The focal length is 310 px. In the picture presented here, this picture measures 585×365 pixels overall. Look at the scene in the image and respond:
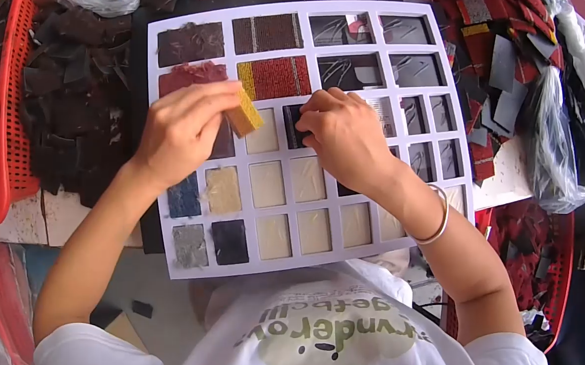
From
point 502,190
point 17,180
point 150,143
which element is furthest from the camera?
point 502,190

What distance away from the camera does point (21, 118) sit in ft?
0.967

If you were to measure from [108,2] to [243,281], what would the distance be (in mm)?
496

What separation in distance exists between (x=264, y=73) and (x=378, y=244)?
10.04 inches

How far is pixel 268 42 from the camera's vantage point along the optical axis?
35.7 cm

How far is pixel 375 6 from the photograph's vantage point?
37.3 cm

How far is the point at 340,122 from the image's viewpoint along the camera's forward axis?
276 millimetres

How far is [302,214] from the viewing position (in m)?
0.364

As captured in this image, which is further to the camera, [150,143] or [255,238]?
[255,238]

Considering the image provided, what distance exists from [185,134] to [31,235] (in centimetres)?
41.3

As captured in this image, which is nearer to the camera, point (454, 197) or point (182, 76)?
point (182, 76)

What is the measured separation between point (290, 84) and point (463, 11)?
1.133 feet

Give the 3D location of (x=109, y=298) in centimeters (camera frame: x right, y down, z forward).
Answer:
(-80.5, 54.0, 112.0)

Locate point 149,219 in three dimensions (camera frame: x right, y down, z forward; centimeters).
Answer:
(-17.6, 4.8, 34.7)

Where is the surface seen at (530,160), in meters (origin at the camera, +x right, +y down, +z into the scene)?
(0.453, -0.033, 0.444)

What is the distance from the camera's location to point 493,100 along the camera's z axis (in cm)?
42.3

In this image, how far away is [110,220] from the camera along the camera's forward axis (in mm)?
264

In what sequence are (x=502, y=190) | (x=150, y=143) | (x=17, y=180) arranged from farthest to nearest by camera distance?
(x=502, y=190)
(x=17, y=180)
(x=150, y=143)

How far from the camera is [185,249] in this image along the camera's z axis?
34.5cm

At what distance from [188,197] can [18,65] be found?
1.153 feet

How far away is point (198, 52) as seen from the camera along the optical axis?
13.51 inches

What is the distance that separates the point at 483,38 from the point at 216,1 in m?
0.433

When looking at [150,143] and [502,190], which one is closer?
[150,143]
